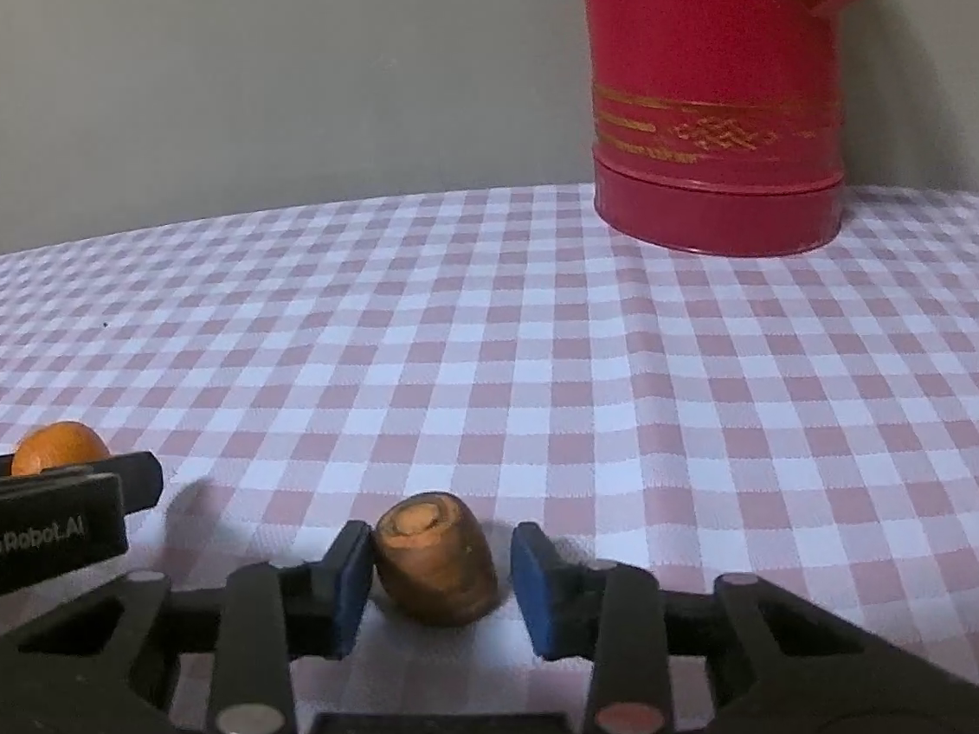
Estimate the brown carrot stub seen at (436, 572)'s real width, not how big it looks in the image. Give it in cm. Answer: Something like 2.5 centimeters.
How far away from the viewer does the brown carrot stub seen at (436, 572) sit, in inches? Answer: Around 5.2 inches.
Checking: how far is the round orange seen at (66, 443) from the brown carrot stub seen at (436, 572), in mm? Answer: The distance is about 142 millimeters.
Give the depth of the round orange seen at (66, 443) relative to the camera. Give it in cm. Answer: I'd estimate 19.3 centimeters.
